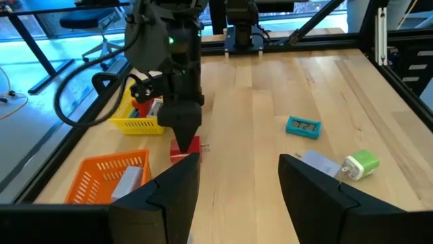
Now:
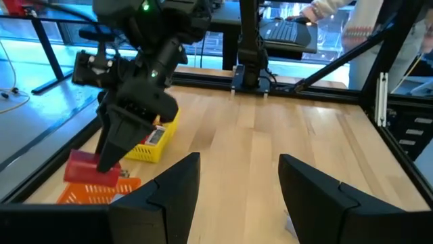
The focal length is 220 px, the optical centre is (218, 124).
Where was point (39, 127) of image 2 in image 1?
[44, 124]
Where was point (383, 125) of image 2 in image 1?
[384, 64]
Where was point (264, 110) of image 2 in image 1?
[260, 68]
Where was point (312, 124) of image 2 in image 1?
[311, 74]
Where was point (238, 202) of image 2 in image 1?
[246, 158]
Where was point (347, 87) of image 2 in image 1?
[345, 32]
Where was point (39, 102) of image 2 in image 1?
[38, 101]
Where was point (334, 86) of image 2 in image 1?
[330, 32]
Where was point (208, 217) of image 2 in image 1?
[218, 176]
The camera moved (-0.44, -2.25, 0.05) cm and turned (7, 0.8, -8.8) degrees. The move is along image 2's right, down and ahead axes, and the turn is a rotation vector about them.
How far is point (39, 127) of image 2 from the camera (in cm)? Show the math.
Match in image 1: (44, 124)
Lens distortion: small
With the camera's turn undone = (44, 124) rotated by (-7, -0.8, 8.8) degrees = (39, 124)
Parallax in y = 124 - 127 = -3 px, too small to triangulate
Estimated depth: about 193.0 cm
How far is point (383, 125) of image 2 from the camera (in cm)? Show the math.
Match in image 1: (384, 64)
Lens distortion: small
With the camera's turn undone = (384, 64) rotated by (-7, -0.8, 8.8) degrees = (381, 117)
Parallax in y = 117 - 125 = -8 px, too small to triangulate
Estimated depth: about 60.0 cm
